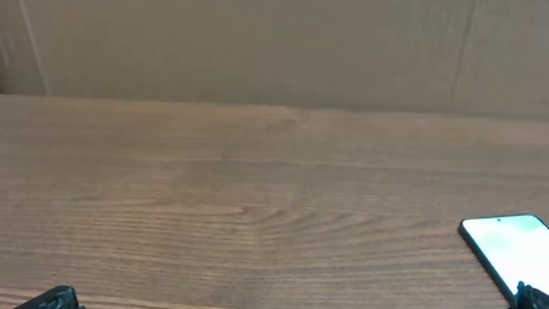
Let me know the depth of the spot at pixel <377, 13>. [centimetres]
approximately 55.7 centimetres
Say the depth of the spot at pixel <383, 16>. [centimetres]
approximately 55.8 centimetres
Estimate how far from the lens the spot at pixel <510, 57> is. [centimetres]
approximately 55.6 centimetres
